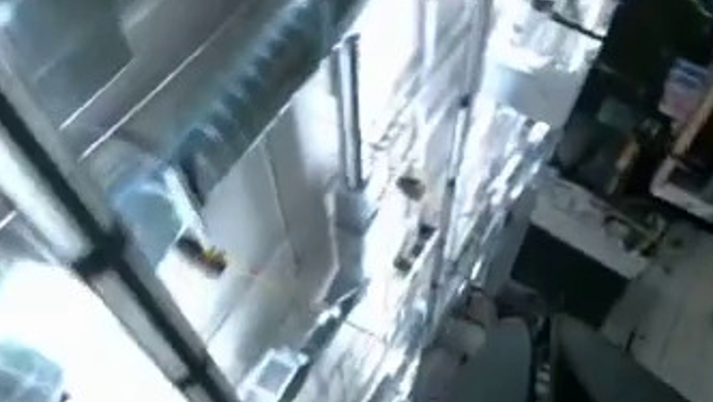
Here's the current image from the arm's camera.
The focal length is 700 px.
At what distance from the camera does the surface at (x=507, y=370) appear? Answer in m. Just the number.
0.08
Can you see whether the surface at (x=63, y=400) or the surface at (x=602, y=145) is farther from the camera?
surface at (x=602, y=145)
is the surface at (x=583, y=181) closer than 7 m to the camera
yes
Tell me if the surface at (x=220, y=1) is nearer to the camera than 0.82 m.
no
